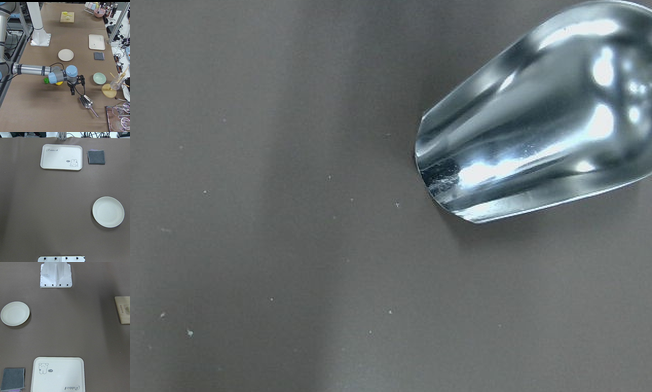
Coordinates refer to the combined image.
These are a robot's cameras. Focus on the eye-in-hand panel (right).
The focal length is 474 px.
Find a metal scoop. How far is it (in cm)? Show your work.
Pixel: (552, 114)
Edge pixels: (529, 31), (582, 198)
Size in pixels = √((582 - 529)² + (198 - 31)²) = 175 px
Physical size ≈ 10.1 cm
Distance = focal length × physical size / size in pixels = 474 × 10.1 / 175 = 27.4 cm
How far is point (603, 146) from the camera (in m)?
0.262
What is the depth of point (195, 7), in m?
0.294
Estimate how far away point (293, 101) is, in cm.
29.1
